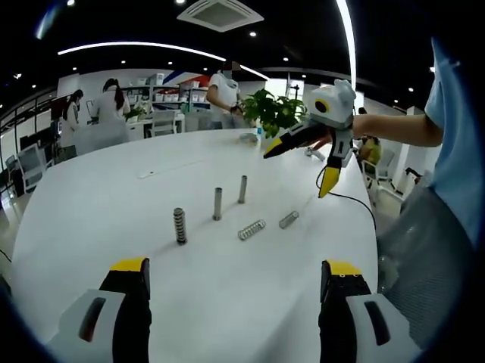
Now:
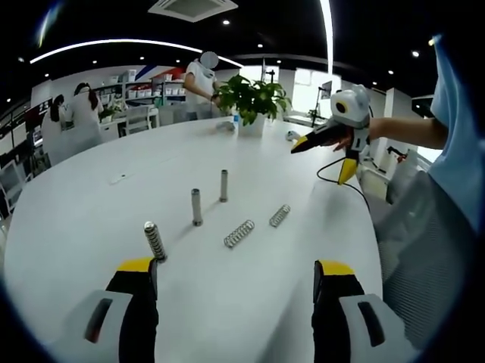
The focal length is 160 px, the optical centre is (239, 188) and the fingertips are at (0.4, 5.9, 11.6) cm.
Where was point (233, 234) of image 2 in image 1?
[246, 228]
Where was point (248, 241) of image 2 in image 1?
[259, 238]
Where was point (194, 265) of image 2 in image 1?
[210, 251]
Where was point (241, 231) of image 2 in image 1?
[253, 227]
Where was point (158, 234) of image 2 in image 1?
[183, 219]
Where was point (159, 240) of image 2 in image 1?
[184, 224]
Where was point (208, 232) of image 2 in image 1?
[225, 226]
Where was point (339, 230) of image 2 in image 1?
[343, 237]
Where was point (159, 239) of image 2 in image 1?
[184, 224]
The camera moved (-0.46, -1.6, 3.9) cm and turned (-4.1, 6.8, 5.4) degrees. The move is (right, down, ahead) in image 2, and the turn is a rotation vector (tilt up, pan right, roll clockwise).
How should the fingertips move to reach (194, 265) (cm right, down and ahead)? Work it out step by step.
Same point in image 1: (210, 251)
Lens distortion: too large to triangulate
Depth ~ 17.2 cm
Right of the camera ~ -5.4 cm
Down from the camera ~ 9.3 cm
Offset = (right, down, depth) - fingertips = (-5.4, 9.3, 17.2) - (0.4, 5.9, 11.6) = (-5.8, 3.4, 5.6) cm
Would the fingertips close on that exact spot? no
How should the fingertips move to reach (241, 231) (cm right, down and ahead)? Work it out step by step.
Same point in image 1: (253, 227)
Lens distortion: small
Corrected for the turn = (253, 227) rotated by (4.1, -6.8, -5.4) degrees = (237, 214)
Parallax in y = 214 - 231 = -17 px
Pixels from centre = 214 - 188 = 26 px
Depth = (focal length * move down - pixels from centre * move ahead) / parallax = (160 * (-1.6) - 26 * 3.9) / (-17) = (-256 - 101.4) / (-17) = -357.4 / (-17) = 21.0 cm
Right of the camera = (x - centre x) * depth / focal length = (241 - 239) * 21.0 / 160 = 0.3 cm
Down from the camera = (y - centre y) * depth / focal length = (231 - 188) * 21.0 / 160 = 5.6 cm
Offset = (right, down, depth) - fingertips = (0.3, 5.6, 21.0) - (0.4, 5.9, 11.6) = (-0.1, -0.3, 9.4) cm
Would the fingertips close on that exact spot? no
